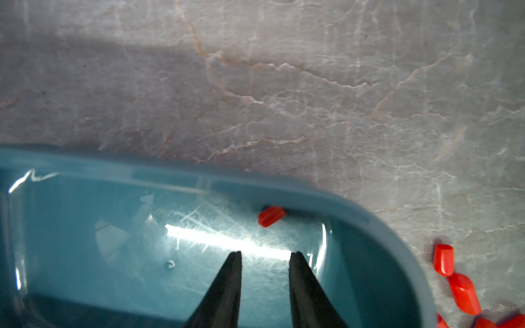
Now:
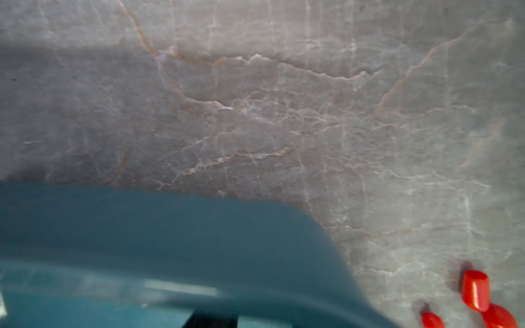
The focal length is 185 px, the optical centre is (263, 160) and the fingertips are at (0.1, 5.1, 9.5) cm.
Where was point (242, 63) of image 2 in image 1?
[273, 68]
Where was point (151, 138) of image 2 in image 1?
[194, 122]
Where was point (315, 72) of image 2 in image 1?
[328, 80]
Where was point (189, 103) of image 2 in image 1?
[228, 96]
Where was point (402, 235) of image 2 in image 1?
[389, 213]
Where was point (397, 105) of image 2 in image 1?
[388, 109]
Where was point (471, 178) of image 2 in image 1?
[442, 170]
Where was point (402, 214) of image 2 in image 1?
[390, 196]
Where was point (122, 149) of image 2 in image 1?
[169, 129]
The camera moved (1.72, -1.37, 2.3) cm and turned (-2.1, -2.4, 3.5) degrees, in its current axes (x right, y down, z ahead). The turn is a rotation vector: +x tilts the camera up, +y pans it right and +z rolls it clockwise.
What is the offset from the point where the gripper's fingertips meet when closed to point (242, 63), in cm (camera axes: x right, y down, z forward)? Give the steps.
Match in image 1: (273, 68)
Lens distortion: small
Without the rotation = (273, 68) rotated by (2.1, 2.4, -3.5) degrees = (275, 58)
Shift in x = 275 - 242 = 33 px
Pixels from centre = 275 - 263 = 12 px
Depth = (focal length · move right - pixels from centre · move ahead) / shift = (185 · 1.72 - 12 · 2.3) / 33 = (318.2 - 27.6) / 33 = 290.6 / 33 = 8.8 cm
Right of the camera ≈ -1.0 cm
Down from the camera ≈ -4.3 cm
Offset = (right, down, depth) - fingertips = (-1.0, -4.3, 8.8) - (0.1, 5.1, 9.5) = (-1.1, -9.4, -0.7) cm
Between the fingers? no
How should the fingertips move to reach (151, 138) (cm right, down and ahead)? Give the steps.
Match in image 1: (194, 122)
Lens distortion: small
Without the rotation = (194, 122) rotated by (2.1, 2.4, -3.5) degrees = (200, 120)
Shift in x = 200 - 151 = 49 px
Pixels from centre = 200 - 263 = -63 px
Depth = (focal length · move right - pixels from centre · move ahead) / shift = (185 · 1.72 - (-63) · 2.3) / 49 = (318.2 - (-144.9)) / 49 = 463.1 / 49 = 9.5 cm
Right of the camera = (x - centre x) · depth / focal length = (151 - 263) · 9.5 / 185 = -5.8 cm
Down from the camera = (y - centre y) · depth / focal length = (138 - 160) · 9.5 / 185 = -1.1 cm
Offset = (right, down, depth) - fingertips = (-5.8, -1.1, 9.5) - (0.1, 5.1, 9.5) = (-5.9, -6.2, 0.0) cm
Between the fingers? no
